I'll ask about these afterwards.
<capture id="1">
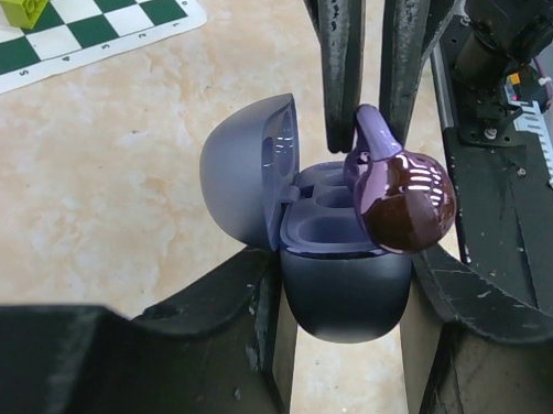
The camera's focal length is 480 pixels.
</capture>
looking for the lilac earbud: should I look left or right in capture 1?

right

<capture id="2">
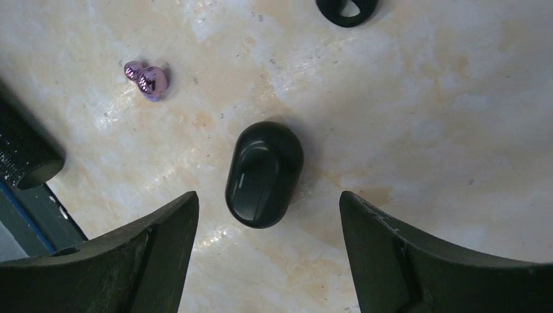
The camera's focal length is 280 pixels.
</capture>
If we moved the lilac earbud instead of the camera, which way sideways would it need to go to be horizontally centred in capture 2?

right

